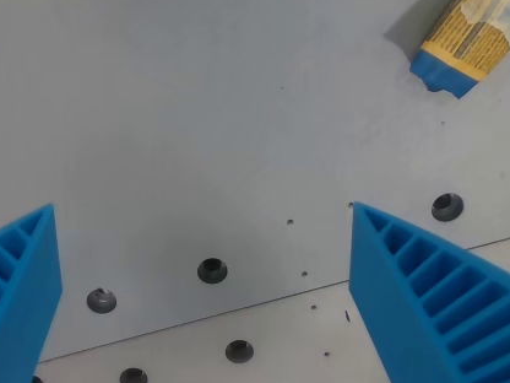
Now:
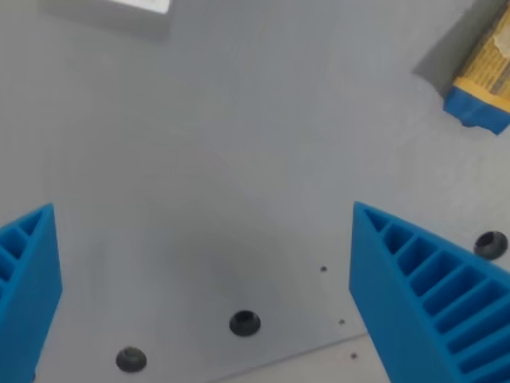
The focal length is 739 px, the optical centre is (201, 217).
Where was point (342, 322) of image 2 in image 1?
[305, 274]
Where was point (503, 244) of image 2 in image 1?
[459, 207]
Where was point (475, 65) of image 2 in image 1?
[441, 30]
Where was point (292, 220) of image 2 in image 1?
[263, 172]
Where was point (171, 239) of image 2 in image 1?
[146, 185]
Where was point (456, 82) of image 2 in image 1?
[423, 46]
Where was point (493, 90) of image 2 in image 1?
[457, 54]
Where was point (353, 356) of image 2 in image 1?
[313, 307]
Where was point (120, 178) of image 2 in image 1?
[101, 122]
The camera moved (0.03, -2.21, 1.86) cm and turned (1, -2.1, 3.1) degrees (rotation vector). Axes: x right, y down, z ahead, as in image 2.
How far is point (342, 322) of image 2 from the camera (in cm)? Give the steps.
Same point in image 1: (305, 274)
Lens distortion: small
With the camera's turn undone = (305, 274) rotated by (-1, 2.1, -3.1) degrees = (336, 281)
Disparity in y = 281 - 322 = -41 px
Pixels from centre = 281 - 217 = 64 px
Depth = (focal length · move down - pixels from centre · move ahead) / disparity = (739 · (-2.21) - 64 · 1.86) / (-41) = (-1633.19 - 119.04) / (-41) = -1752.23 / (-41) = 42.7 cm
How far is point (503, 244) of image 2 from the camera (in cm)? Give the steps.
Same point in image 1: (459, 207)
Lens distortion: small
With the camera's turn undone = (459, 207) rotated by (-1, 2.1, -3.1) degrees = (489, 205)
Disparity in y = 205 - 244 = -39 px
Pixels from centre = 205 - 217 = -12 px
Depth = (focal length · move down - pixels from centre · move ahead) / disparity = (739 · (-2.21) - (-12) · 1.86) / (-39) = (-1633.19 - (-22.32)) / (-39) = -1610.87 / (-39) = 41.3 cm
